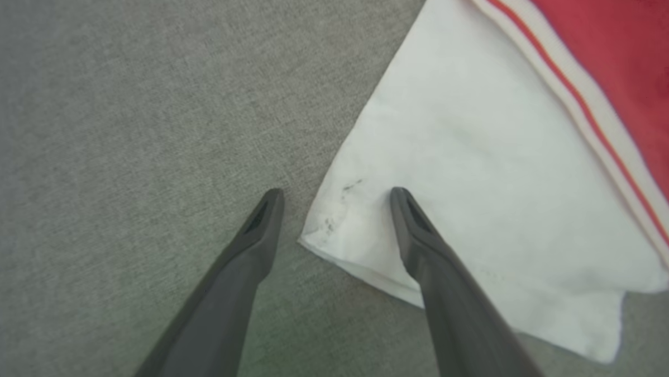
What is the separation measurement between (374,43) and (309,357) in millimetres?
125

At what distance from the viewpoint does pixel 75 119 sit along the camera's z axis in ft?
0.344

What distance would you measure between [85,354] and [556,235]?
0.598 feet

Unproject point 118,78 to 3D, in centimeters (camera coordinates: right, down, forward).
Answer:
(-9.1, -4.6, 10.7)

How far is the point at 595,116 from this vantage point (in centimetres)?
10.8

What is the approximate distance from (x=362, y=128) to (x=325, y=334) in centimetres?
7.8

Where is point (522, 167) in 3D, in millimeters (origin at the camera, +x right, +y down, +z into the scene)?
(73, -8, 106)

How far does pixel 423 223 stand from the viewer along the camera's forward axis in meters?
0.087

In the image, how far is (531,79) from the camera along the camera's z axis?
4.37 inches

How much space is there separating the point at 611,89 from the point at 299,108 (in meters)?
0.128

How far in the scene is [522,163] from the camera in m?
0.106

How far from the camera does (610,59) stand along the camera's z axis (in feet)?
0.355

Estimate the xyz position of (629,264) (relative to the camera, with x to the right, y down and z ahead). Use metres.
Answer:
(0.111, 0.029, 0.101)

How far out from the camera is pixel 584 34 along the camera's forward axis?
109mm

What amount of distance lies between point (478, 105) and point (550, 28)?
0.150 ft

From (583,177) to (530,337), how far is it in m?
0.066

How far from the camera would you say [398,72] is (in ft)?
0.355

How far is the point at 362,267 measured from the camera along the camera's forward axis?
10.1 cm
